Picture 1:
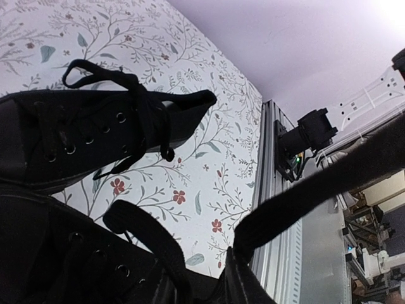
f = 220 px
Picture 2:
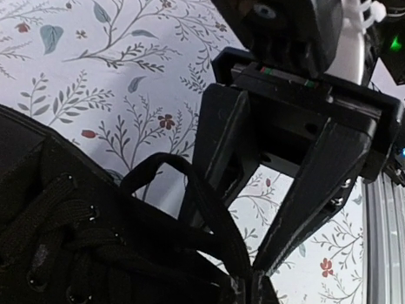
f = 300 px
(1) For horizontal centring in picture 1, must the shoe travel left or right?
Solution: Right
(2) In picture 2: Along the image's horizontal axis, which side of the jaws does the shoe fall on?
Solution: Left
